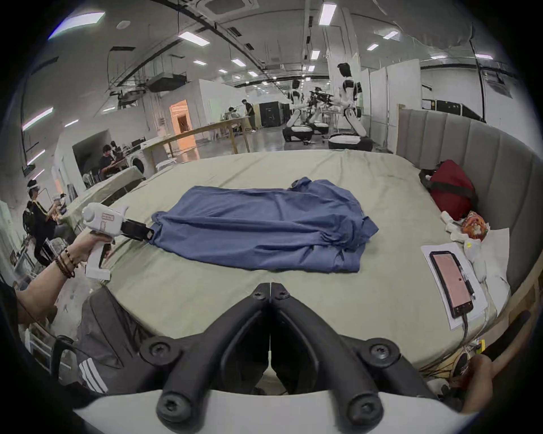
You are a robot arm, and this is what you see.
1. Tell me if the surface at [267, 146] is nearer to the camera than 2 m.
[a] No [b] Yes
[a]
2. Need the farther of the surface at [180, 219] and the surface at [164, 123] from the camera.
[a] the surface at [164, 123] [b] the surface at [180, 219]
[a]
3. Looking at this photo, what's the depth of the surface at [365, 219]?
[a] 0.30 m [b] 0.15 m
[a]
4. What distance is the surface at [190, 115] from the camera at?
[a] 5.61 m [b] 10.42 m
[a]
5. From where the camera stands, is the surface at [284, 133] or the surface at [354, 205] closer?
[a] the surface at [354, 205] [b] the surface at [284, 133]
[a]
6. how far apart the surface at [267, 146] and the surface at [354, 205]
[a] 3.66 m [b] 2.27 m [c] 1.41 m
[a]
